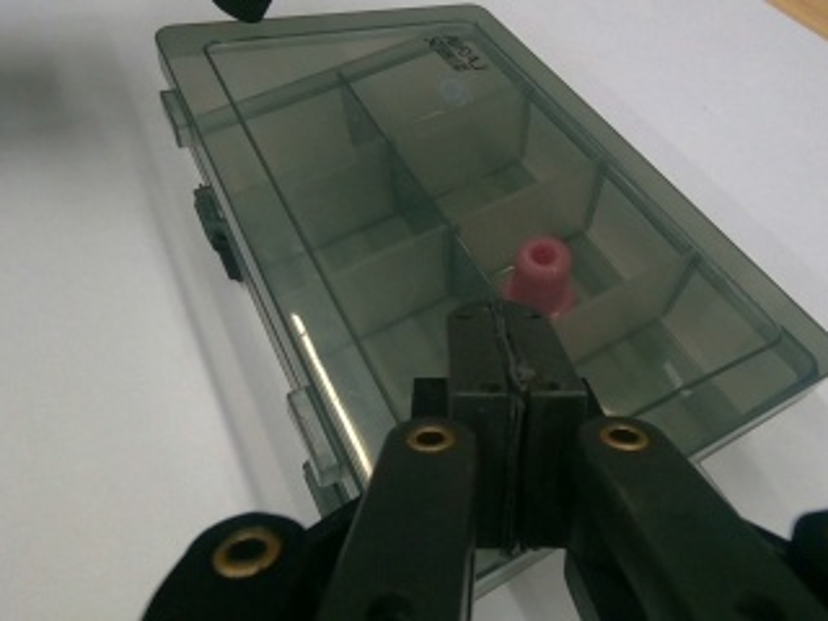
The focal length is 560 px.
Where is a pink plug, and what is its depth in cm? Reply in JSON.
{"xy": [539, 285], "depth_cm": 17.7}
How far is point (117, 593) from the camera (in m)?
0.168
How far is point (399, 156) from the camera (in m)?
0.210
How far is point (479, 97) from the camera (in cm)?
21.7
